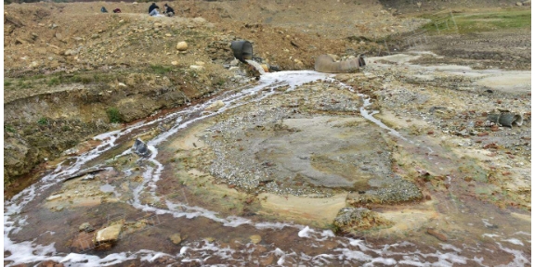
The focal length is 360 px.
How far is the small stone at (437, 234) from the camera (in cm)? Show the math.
Opposite edges: (426, 229), (447, 240)
Real span ≈ 36.2 cm
Span in the image = √((447 − 426)² + (240 − 229)²) = 24 px
Depth = focal length × real span / span in the image = 360 × 36.2 / 24 = 543.0 cm
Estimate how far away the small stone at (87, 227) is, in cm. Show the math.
Opposite edges: (78, 228), (94, 228)
Real span ≈ 28.1 cm
Span in the image = 94 − 78 = 16 px
Depth = focal length × real span / span in the image = 360 × 28.1 / 16 = 632.2 cm
